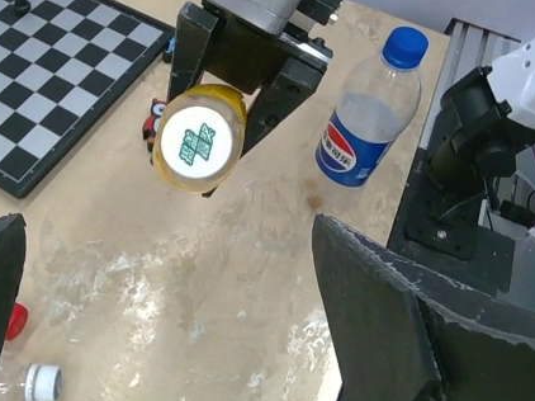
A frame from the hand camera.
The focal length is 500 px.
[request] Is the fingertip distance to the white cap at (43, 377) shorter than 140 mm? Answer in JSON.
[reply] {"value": false}
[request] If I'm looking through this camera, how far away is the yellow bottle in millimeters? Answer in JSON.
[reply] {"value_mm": 200}
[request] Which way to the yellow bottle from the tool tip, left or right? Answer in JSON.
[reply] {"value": "right"}
